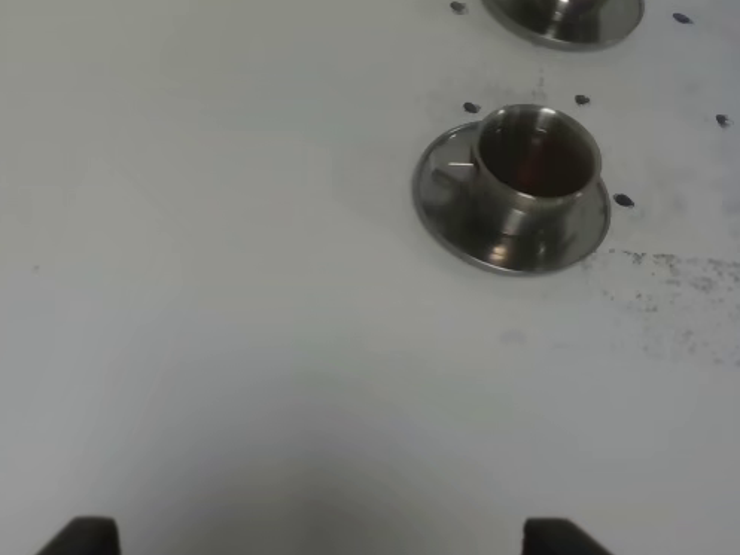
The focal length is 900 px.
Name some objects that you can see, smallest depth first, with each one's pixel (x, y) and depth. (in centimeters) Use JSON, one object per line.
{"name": "metal cup", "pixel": [530, 165], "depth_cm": 40.9}
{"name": "metal saucer", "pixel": [444, 204], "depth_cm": 43.4}

